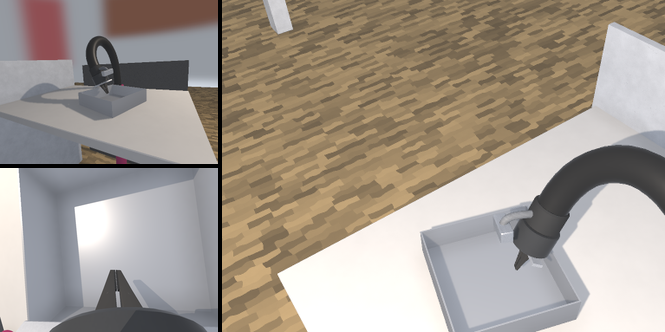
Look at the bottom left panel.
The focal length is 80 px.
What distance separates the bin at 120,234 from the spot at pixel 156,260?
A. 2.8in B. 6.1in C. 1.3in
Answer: A. 2.8in
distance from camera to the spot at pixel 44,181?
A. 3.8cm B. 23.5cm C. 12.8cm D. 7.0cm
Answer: C. 12.8cm
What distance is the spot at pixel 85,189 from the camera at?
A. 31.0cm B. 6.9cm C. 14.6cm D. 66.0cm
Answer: C. 14.6cm
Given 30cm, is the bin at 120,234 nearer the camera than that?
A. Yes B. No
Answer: A. Yes
